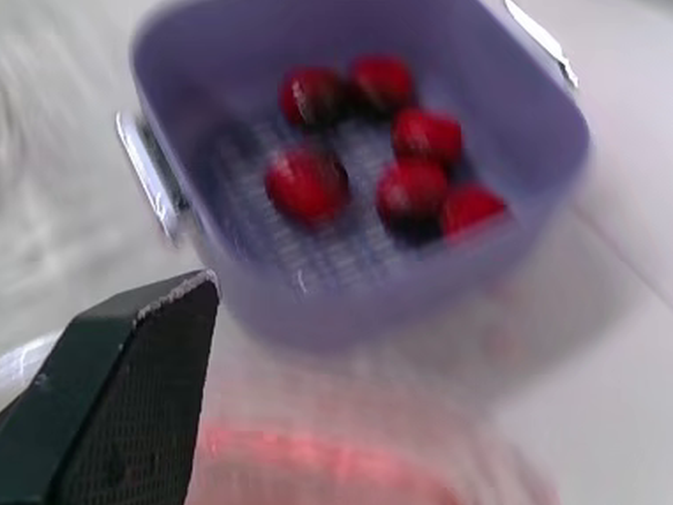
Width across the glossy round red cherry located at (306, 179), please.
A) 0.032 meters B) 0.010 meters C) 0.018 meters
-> A) 0.032 meters
